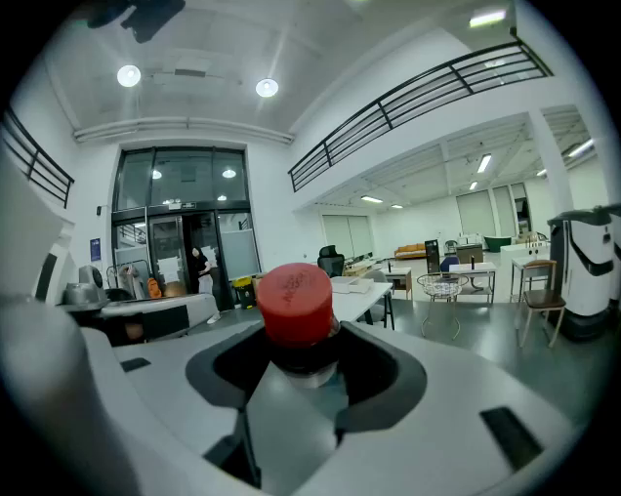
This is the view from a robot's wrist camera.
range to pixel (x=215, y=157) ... 318.4 cm.
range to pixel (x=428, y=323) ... 135.2 cm.
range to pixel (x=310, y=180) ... 346.5 cm.
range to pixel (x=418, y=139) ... 153.1 cm.
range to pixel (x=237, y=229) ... 346.6 cm.
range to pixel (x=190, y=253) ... 272.1 cm.
